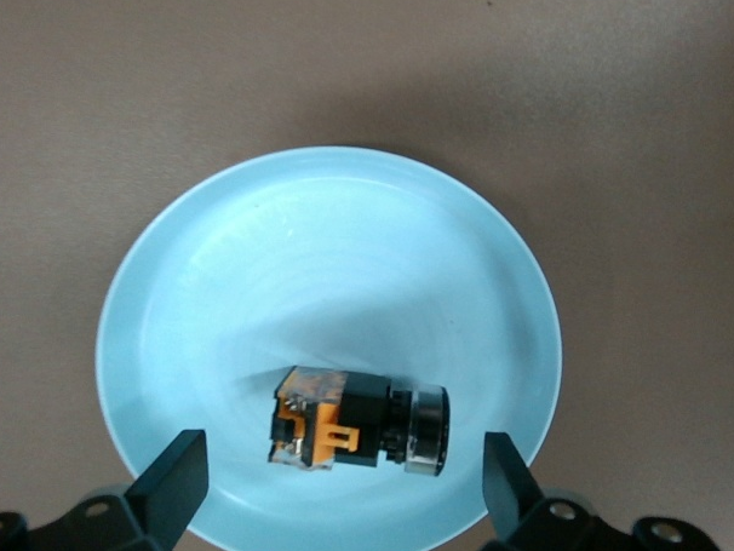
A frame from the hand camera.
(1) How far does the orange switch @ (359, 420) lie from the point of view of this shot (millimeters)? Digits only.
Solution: 170
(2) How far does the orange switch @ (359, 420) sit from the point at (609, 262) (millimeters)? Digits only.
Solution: 129
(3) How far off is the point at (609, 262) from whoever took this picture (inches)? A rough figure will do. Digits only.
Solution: 8
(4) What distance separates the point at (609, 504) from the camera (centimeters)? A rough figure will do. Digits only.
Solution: 24
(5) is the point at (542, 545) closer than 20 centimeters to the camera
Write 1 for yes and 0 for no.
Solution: 1
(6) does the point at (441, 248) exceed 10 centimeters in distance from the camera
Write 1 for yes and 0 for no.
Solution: 1
